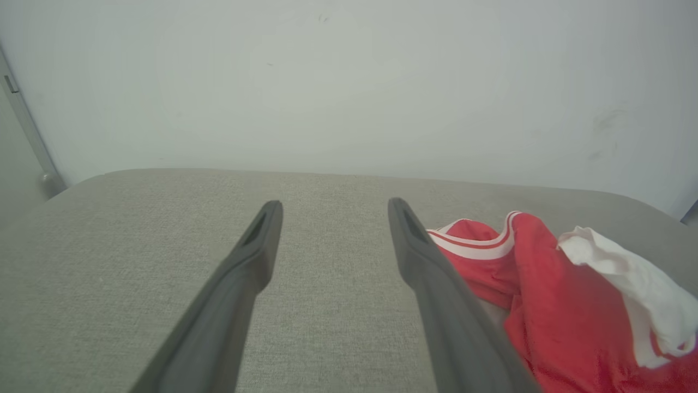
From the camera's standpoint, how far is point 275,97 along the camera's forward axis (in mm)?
580

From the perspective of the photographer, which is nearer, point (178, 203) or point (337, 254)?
point (337, 254)

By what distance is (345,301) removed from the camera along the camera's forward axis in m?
0.244

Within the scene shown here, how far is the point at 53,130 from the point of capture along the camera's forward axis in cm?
58.1

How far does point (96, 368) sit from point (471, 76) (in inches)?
28.30

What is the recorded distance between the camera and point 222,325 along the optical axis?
0.059 meters

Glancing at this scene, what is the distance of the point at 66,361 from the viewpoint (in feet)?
0.593

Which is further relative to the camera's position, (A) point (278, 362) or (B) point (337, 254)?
(B) point (337, 254)

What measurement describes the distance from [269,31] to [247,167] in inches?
12.04

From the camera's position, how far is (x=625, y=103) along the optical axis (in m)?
0.637

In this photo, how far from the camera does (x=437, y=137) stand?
65.0 centimetres

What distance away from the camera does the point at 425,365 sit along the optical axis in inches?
7.98

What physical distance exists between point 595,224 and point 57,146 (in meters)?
1.110

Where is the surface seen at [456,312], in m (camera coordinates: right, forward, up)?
(0.025, 0.061, -0.029)

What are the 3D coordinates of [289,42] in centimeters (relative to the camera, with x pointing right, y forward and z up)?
(-11.6, 53.1, 29.2)

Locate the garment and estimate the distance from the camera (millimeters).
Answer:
(551,305), 190 millimeters

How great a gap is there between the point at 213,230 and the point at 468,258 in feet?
0.931
